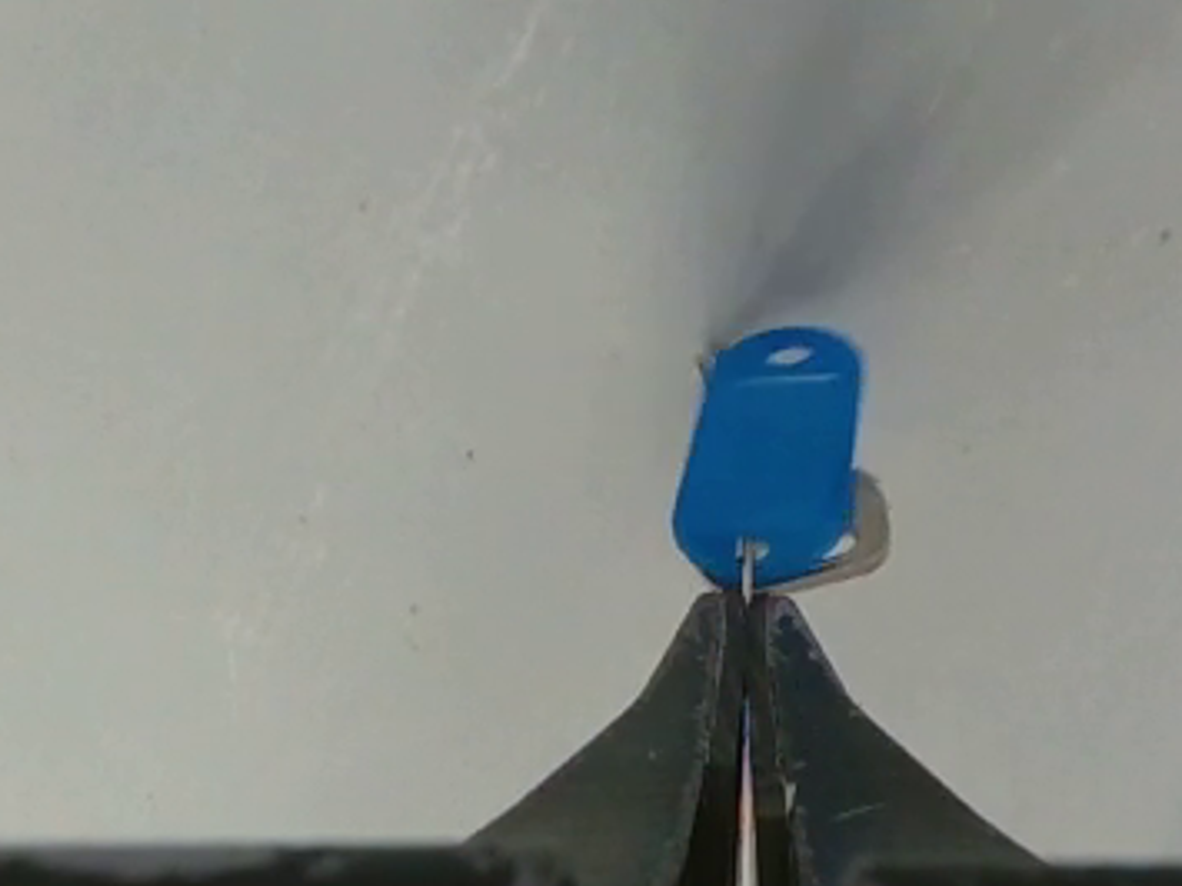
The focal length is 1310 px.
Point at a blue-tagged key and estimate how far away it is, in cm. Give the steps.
Location: (777, 507)
Edges: (684, 476), (855, 447)
Size in pixels = √((855 − 684)² + (476 − 447)²) = 173 px
Physical size ≈ 2.4 cm
Depth = focal length × physical size ÷ size in pixels = 1310 × 2.4 ÷ 173 = 18.2 cm
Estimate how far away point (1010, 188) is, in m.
0.19
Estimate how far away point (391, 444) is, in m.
0.21
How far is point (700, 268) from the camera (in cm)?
19.3
